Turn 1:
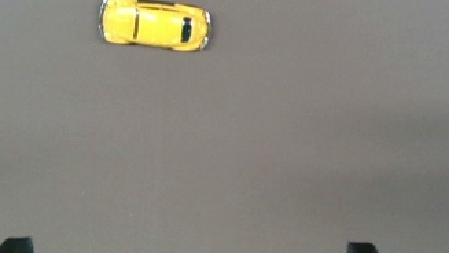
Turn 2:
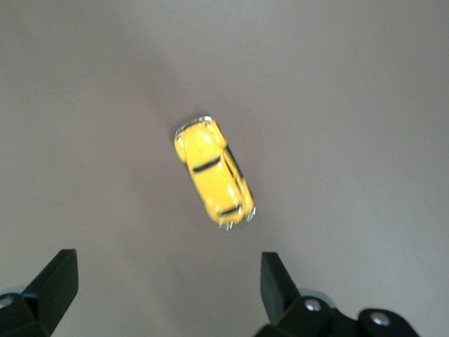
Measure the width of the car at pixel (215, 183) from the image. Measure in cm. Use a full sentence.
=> The real-world width of the car at pixel (215, 183) is close to 4.4 cm.
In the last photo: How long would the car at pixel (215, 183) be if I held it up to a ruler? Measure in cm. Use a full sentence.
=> From one end to the other, the car at pixel (215, 183) is roughly 10.6 cm.
